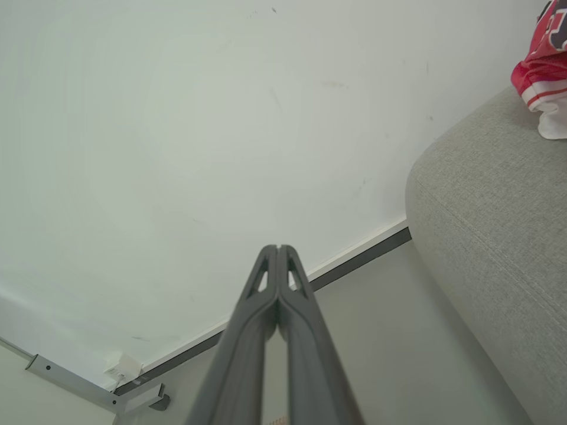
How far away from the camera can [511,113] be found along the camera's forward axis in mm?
310

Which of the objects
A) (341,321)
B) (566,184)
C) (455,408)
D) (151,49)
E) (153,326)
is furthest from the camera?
(153,326)

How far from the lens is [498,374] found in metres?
0.425

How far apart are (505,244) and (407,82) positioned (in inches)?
17.21

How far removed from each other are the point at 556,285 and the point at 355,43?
499 millimetres

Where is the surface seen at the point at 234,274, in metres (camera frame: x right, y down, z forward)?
(-0.136, 0.169, 0.784)

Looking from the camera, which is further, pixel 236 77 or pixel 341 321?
pixel 341 321

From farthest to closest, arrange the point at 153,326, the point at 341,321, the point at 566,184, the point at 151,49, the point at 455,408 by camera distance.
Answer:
the point at 153,326 > the point at 341,321 > the point at 151,49 > the point at 455,408 > the point at 566,184

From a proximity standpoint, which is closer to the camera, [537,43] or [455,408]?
[537,43]

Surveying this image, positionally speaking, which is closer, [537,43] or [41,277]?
[537,43]

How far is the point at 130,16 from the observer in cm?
50.5

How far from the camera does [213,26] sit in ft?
1.697

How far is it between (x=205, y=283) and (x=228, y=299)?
0.085 m

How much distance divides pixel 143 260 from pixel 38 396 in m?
0.456

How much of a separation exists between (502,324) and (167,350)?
98.4 cm

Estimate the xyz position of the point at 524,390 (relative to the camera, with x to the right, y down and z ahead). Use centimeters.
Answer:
(20.0, 14.7, 22.0)

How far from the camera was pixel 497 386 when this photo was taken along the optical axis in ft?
1.362

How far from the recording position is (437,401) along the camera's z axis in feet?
1.471

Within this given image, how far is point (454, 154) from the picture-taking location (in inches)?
13.27

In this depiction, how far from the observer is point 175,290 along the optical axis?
80.5 centimetres

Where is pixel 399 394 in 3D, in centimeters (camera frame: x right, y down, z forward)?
(20.8, 32.7, 49.1)

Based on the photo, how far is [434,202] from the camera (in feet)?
1.099

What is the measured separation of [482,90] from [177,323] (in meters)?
0.976
